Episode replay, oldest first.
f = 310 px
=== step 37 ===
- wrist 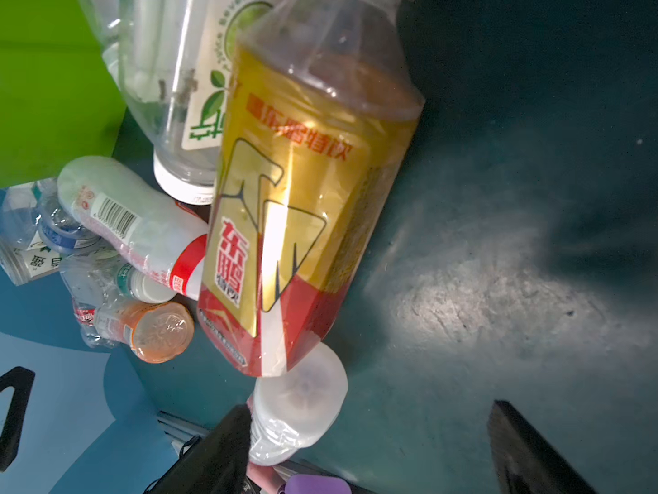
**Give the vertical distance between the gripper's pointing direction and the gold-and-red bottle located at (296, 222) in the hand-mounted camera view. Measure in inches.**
1.9 inches up.

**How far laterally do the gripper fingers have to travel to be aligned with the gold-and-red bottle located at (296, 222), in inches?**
0.8 inches left.

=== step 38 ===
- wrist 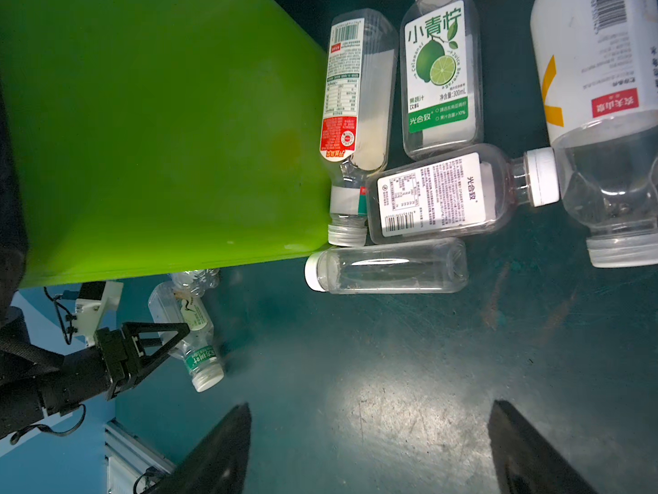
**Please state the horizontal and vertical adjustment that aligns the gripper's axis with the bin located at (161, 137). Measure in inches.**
4.6 inches left and 2.3 inches up.

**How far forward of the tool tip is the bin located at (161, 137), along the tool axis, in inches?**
5.0 inches.

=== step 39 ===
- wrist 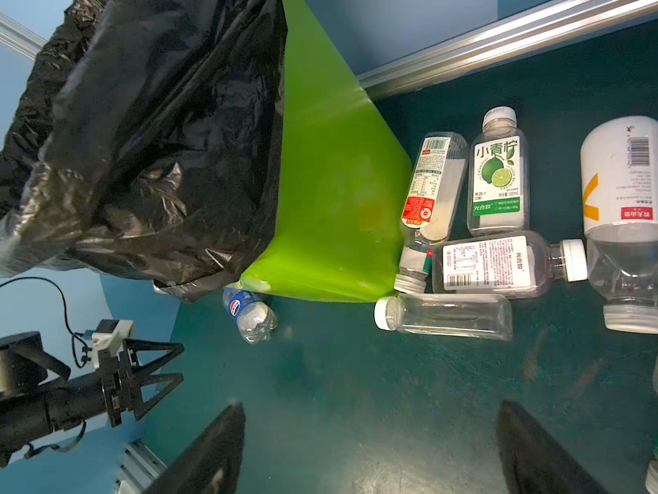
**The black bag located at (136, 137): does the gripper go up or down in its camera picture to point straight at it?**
Up.

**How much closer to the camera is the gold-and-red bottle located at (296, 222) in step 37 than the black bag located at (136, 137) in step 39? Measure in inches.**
1.6 inches.

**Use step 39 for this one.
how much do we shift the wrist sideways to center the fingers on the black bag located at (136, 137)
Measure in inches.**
4.1 inches left.

